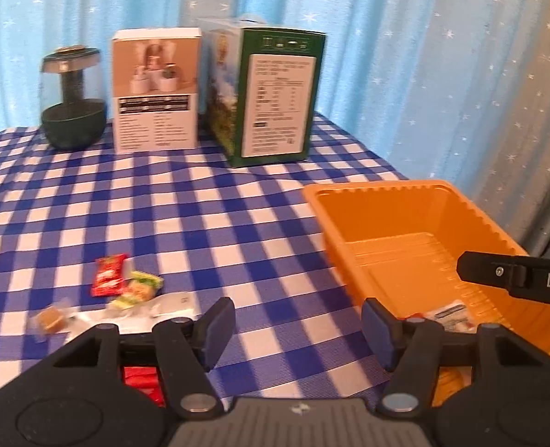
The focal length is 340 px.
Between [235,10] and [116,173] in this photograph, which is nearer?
[116,173]

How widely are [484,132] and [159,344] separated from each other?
109.8 cm

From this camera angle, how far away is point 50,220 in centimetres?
34.8

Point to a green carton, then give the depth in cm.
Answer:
(272,94), 44.8 cm

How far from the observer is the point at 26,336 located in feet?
0.755

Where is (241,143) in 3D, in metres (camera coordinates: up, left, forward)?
(0.113, 0.048, 0.475)

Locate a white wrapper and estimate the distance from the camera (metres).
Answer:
(171, 305), 0.271 metres

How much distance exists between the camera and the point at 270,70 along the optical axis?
42.3cm

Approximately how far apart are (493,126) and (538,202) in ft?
1.126

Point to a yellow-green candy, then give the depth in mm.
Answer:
[141, 289], 286 mm

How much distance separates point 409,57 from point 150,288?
77.9 centimetres

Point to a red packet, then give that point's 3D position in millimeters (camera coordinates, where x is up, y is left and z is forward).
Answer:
[109,275], at (-47, 153, 288)

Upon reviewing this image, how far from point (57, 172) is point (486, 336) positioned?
537 mm

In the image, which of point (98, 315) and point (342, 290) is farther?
point (342, 290)

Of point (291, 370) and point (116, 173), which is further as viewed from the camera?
point (116, 173)

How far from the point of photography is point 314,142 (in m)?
0.604

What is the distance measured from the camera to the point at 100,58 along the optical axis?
1.518 feet

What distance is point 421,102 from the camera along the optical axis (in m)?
0.801

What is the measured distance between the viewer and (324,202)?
1.164 feet

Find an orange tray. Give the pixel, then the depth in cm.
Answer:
[401, 198], 38.5 cm

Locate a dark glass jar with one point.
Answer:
(74,103)

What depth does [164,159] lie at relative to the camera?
49.2 cm

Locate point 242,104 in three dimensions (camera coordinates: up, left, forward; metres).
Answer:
(0.159, 0.046, 0.441)
